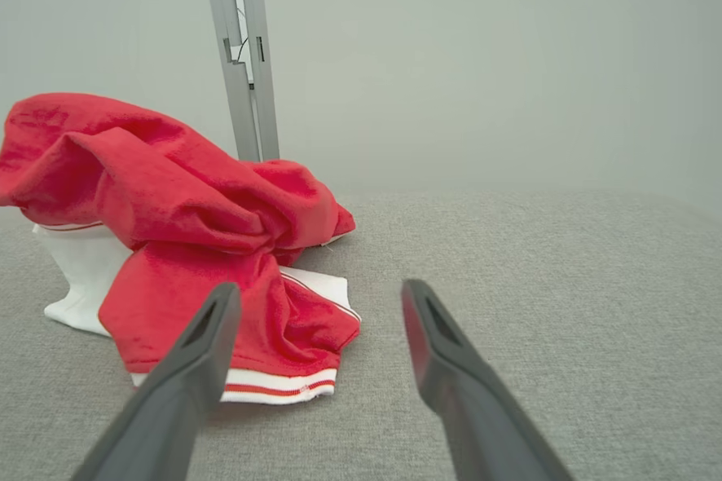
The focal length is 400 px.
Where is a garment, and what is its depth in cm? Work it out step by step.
Location: (191, 229)
Edge pixels: (128, 372), (212, 143)
Apparent size = sqrt((212 - 128)**2 + (372 - 143)**2) = 244 px
Real size ~ 12.4 cm
Depth = focal length * real size / apparent size = 400 * 12.4 / 244 = 20.3 cm
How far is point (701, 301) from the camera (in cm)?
26.7
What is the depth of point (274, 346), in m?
0.221
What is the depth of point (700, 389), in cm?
21.0
